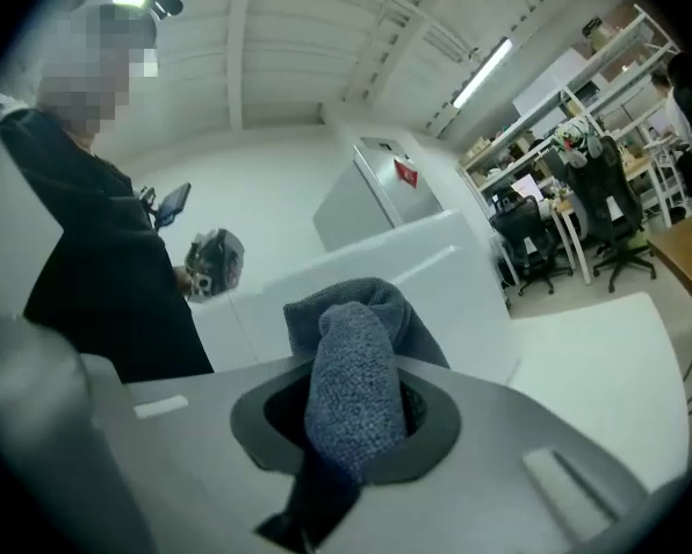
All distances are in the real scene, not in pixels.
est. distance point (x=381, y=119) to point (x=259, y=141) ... 1282 mm
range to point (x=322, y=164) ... 1285 mm
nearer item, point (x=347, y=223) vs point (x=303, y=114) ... point (x=347, y=223)
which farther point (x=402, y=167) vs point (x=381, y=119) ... point (x=381, y=119)
